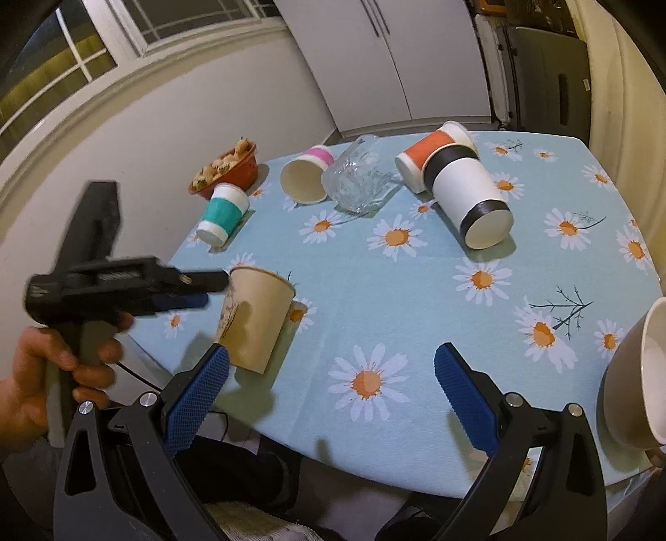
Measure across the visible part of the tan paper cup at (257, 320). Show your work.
Physical span ≈ 5.6 cm
Edge pixels: (222, 306), (280, 329)
Span in pixels = √((280 - 222)² + (329 - 306)²) = 62 px
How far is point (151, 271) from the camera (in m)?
0.129
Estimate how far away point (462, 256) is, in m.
0.223
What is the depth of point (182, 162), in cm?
70.8
